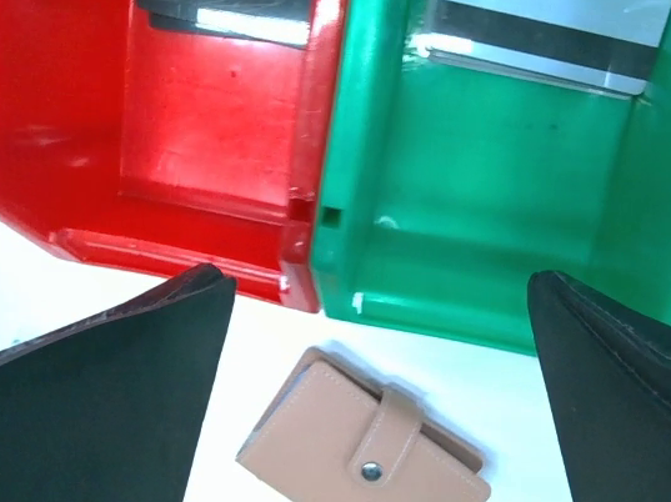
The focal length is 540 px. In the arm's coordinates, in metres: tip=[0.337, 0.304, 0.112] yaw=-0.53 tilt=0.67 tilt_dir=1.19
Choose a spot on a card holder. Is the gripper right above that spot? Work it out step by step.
Card holder: at (345, 448)
Spot straight below the gripper: (405, 206)
Gap right in the image: about -0.024 m
Gap up in the image: about -0.113 m
Image right, in the arm's axes = (cos(yaw), sin(yaw)) = (cos(-0.53), sin(-0.53)) = (0.863, -0.506)
Image up, in the arm's axes = (-sin(yaw), cos(yaw)) = (0.506, 0.863)
Move = gap right * image right + gap up * image up = -0.024 * (0.863, -0.506) + (-0.113) * (0.506, 0.863) = (-0.078, -0.085) m
Target = tip + move = (0.337, 0.304) + (-0.078, -0.085) = (0.259, 0.219) m
Distance to move = sqrt((-0.078)^2 + (-0.085)^2) = 0.115 m
Lined up (within 0.02 m)? 0.115 >= 0.02, so no
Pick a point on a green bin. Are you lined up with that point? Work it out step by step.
Green bin: at (502, 177)
Spot straight below the gripper: (405, 206)
Gap right in the image: about 0.043 m
Gap up in the image: about 0.014 m
Image right, in the arm's axes = (cos(yaw), sin(yaw)) = (cos(-0.53), sin(-0.53)) = (0.863, -0.506)
Image up, in the arm's axes = (-sin(yaw), cos(yaw)) = (0.506, 0.863)
Move = gap right * image right + gap up * image up = 0.043 * (0.863, -0.506) + 0.014 * (0.506, 0.863) = (0.044, -0.010) m
Target = tip + move = (0.337, 0.304) + (0.044, -0.010) = (0.381, 0.294) m
Distance to move = sqrt(0.044^2 + (-0.010)^2) = 0.045 m
Lined up (within 0.02 m)? 0.045 >= 0.02, so no
